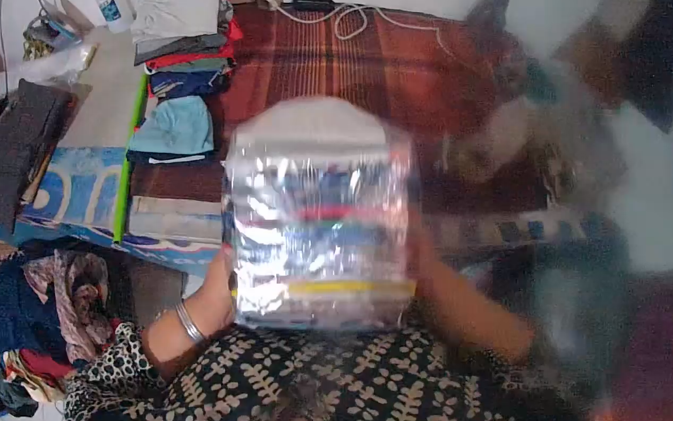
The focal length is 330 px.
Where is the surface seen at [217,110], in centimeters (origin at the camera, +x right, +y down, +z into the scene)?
(-24.1, -20.4, 61.7)

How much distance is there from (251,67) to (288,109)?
19.16 inches

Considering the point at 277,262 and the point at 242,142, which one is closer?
the point at 242,142

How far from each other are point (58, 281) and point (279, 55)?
2.798 feet

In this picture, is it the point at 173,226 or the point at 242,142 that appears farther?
the point at 173,226

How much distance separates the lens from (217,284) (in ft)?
1.064

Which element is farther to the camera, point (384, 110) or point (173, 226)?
point (384, 110)

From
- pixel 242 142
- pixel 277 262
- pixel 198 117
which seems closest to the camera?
pixel 242 142

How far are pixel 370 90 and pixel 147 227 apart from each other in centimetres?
54.2

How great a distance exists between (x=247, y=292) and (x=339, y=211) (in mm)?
117

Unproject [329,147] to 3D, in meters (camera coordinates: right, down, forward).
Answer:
(-0.005, -0.051, 0.261)

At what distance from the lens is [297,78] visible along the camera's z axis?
26.44 inches

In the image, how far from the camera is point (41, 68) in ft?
1.996

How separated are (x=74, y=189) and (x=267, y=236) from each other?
0.553 meters

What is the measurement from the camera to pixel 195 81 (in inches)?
22.86

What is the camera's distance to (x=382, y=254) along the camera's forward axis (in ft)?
0.964

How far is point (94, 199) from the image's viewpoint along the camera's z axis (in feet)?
1.732

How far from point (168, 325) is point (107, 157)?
0.470 m

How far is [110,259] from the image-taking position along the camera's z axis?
0.869 meters

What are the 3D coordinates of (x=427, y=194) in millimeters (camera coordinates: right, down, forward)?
(173, -28, 602)

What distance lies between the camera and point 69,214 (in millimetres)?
513

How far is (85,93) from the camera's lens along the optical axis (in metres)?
0.599

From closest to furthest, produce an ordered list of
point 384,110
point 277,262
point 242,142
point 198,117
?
point 242,142, point 277,262, point 198,117, point 384,110
